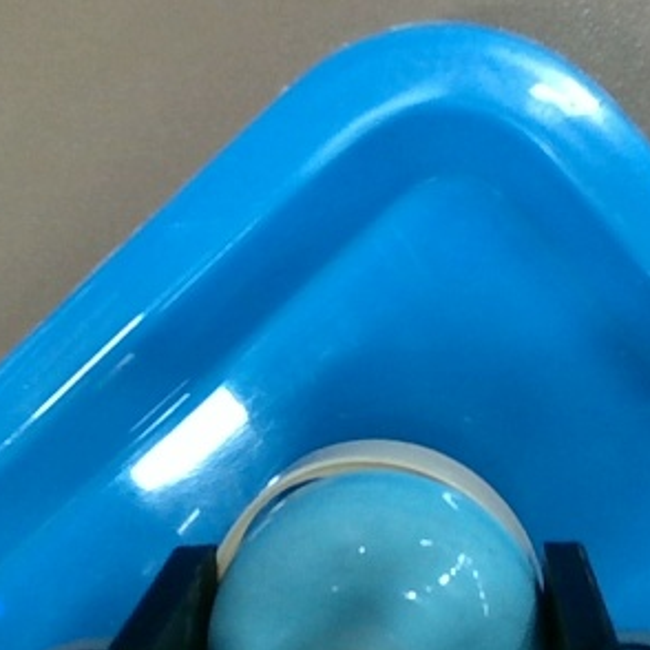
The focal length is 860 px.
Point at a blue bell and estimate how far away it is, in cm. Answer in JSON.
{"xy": [374, 609], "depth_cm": 12.8}
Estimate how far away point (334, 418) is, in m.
0.177
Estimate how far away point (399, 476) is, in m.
0.145
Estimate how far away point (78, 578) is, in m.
0.184
